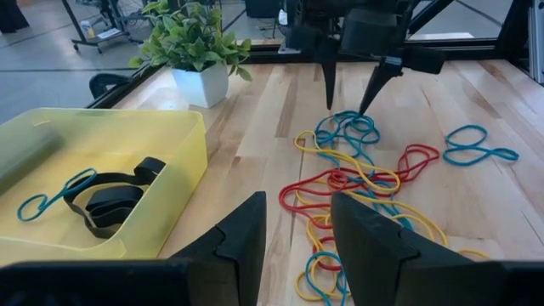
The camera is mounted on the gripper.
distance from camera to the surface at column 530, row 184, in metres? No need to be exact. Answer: 0.27
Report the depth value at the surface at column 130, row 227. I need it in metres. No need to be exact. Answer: 0.20
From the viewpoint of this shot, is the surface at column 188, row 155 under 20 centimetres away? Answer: No.
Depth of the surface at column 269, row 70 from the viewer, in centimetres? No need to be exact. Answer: 56
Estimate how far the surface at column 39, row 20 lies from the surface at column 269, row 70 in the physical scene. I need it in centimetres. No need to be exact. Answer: 501
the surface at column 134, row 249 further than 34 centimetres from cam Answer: No.
